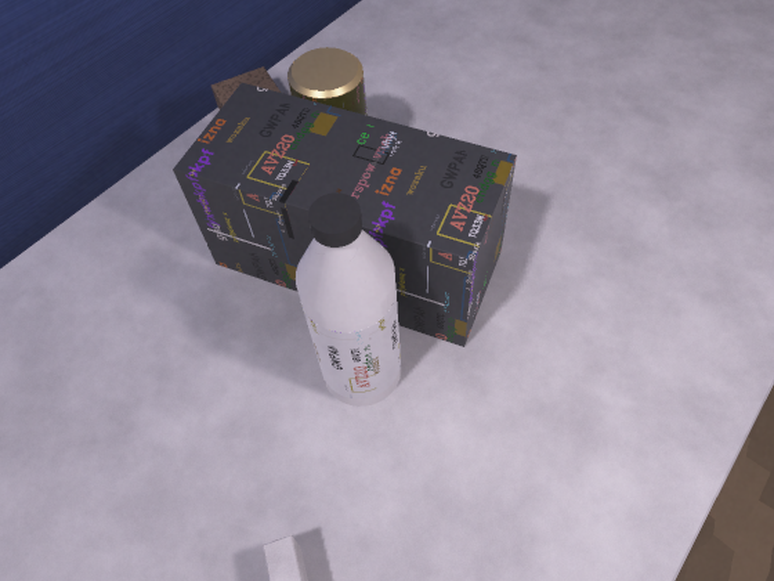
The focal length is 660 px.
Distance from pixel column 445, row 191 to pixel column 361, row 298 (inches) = 5
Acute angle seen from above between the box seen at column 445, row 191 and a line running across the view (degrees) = 22
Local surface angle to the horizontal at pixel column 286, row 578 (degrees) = 0
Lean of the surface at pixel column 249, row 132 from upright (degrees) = 90
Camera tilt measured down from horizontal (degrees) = 57
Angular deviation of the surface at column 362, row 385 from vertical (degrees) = 0
